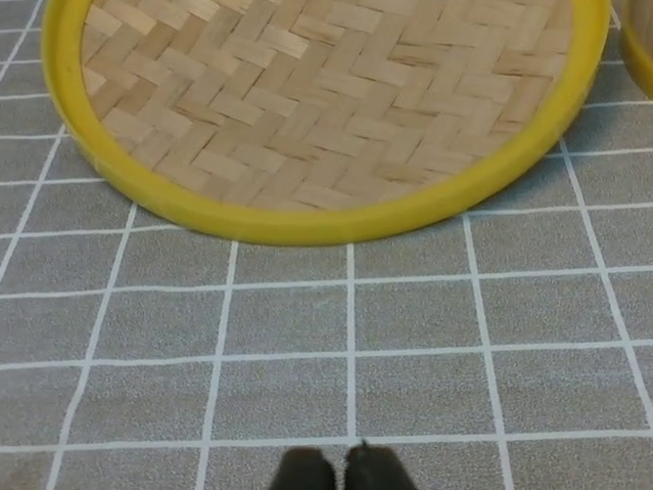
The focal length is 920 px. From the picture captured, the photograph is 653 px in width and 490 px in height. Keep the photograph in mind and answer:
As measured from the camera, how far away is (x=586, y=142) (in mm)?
419

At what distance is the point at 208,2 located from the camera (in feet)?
1.513

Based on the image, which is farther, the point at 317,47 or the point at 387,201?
the point at 317,47

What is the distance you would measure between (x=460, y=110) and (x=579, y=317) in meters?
0.121

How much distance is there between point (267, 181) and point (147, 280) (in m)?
0.071

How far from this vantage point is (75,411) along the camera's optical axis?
0.313m

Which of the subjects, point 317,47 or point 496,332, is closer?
point 496,332

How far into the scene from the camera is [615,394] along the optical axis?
0.303 metres

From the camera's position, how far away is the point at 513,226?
37.5 centimetres

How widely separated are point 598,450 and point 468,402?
43 mm

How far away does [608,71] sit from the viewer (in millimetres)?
466

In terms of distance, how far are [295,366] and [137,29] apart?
21.1 centimetres

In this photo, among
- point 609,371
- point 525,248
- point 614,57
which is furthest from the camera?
point 614,57

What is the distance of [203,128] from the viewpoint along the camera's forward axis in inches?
16.63

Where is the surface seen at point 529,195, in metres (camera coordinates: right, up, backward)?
(0.086, 0.021, -0.390)

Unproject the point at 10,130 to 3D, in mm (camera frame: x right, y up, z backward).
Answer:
(-158, 57, -465)

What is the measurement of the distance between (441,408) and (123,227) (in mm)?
167

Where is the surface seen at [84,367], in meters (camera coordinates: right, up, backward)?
(-0.087, -0.044, -0.330)

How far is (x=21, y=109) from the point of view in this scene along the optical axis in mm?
479

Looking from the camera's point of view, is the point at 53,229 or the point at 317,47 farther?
the point at 317,47

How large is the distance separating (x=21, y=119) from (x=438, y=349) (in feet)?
0.871

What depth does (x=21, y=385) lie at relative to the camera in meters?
0.325

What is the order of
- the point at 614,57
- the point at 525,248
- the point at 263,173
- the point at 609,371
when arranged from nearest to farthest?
the point at 609,371, the point at 525,248, the point at 263,173, the point at 614,57
